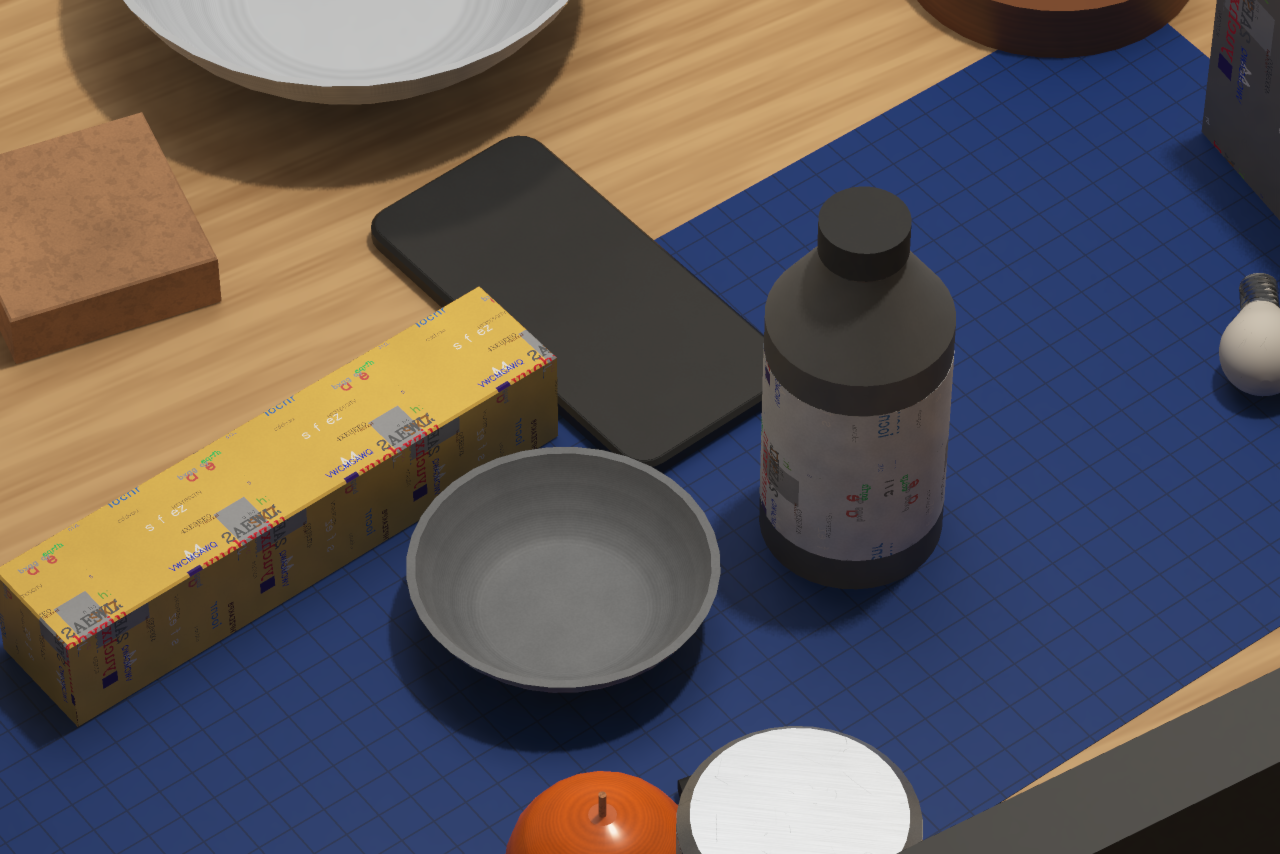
### What's the camera depth reading for the box near column 274, row 505? No need to be exact.
173 centimetres

### Tell me the distance from the camera to the point at column 189, row 248. No need to be exact.
183 centimetres

### For this image, determine the depth of the bottle near column 856, row 400. No need to be exact.
168 centimetres

### What's the straight distance from the point at column 90, row 592 over to the bottle near column 856, row 400? No need to be exact.
26 centimetres

### the point at column 414, row 598 or the point at column 1278, row 817 nearer to camera
the point at column 1278, row 817

